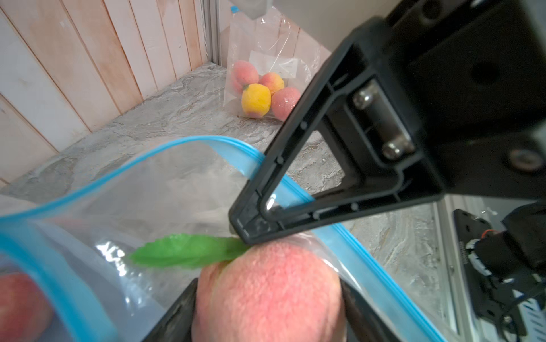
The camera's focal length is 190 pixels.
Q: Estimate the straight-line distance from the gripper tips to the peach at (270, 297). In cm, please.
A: About 3.2cm.
